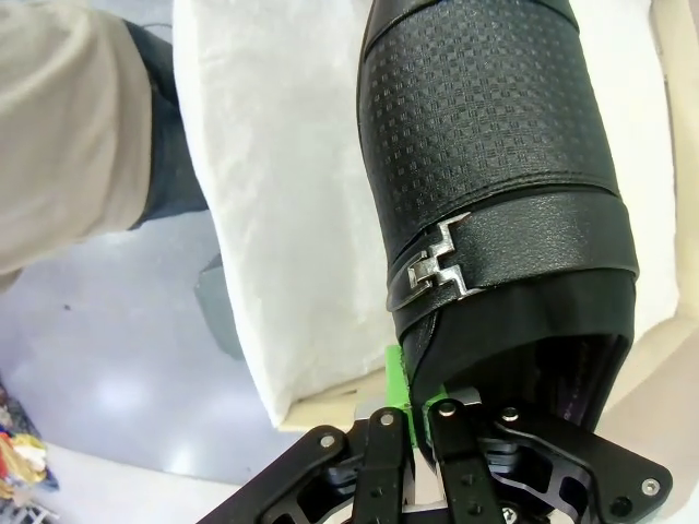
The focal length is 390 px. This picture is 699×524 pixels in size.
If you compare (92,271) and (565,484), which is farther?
(92,271)

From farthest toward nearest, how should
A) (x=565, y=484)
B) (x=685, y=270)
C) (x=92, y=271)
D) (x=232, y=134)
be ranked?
(x=92, y=271) > (x=685, y=270) > (x=232, y=134) > (x=565, y=484)

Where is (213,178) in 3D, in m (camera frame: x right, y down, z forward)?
(-0.093, -0.066, 0.238)

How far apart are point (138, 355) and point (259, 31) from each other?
5.691 ft

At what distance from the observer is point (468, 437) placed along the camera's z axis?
9.7cm

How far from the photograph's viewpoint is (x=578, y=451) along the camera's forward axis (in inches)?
3.23

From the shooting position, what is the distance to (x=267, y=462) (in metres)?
1.691

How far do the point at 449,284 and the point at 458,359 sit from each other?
2.2 centimetres

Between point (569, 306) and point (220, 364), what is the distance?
1.597m

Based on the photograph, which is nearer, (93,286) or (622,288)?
(622,288)

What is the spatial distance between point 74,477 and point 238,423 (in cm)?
184.1

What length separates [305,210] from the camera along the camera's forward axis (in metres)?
0.273

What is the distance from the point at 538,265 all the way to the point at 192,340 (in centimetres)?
160.5

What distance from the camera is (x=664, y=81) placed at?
0.250 m

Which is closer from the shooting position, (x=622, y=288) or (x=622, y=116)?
(x=622, y=288)

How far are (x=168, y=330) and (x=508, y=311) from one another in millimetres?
1648

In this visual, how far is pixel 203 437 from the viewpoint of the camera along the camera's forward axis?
170.0cm

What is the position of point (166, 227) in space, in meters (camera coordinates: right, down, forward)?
(-0.714, -0.201, 1.354)

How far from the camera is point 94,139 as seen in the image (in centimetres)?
32.2

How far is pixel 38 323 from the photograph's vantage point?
5.439ft

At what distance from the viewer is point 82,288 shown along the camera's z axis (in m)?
1.520

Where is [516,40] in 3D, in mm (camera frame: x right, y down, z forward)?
(48, -72, 96)

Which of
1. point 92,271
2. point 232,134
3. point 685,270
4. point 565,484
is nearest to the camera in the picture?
point 565,484
